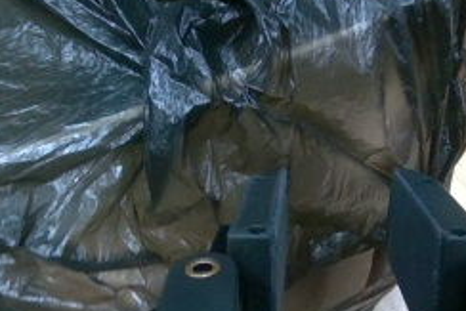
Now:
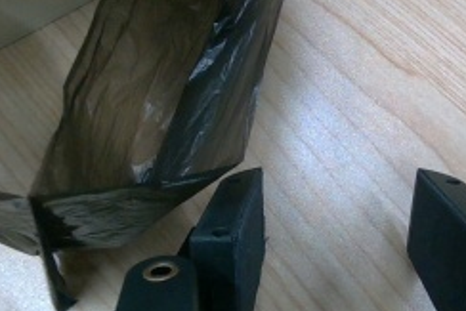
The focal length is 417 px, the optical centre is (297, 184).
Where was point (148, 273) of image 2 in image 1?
on the gripper
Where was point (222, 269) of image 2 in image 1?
on the gripper
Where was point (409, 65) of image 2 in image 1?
out of view
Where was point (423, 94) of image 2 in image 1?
out of view
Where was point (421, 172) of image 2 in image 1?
on the gripper
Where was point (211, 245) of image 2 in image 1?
on the gripper
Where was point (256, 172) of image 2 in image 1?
on the gripper
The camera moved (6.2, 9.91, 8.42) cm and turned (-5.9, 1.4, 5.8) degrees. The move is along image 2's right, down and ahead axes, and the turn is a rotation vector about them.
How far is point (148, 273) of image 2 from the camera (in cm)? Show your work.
Match in image 1: it moves with the camera, so can't triangulate
Depth by eye ≈ 6.7 cm
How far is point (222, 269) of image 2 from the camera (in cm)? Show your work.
Match in image 1: it moves with the camera, so can't triangulate
Depth by eye ≈ 6.9 cm
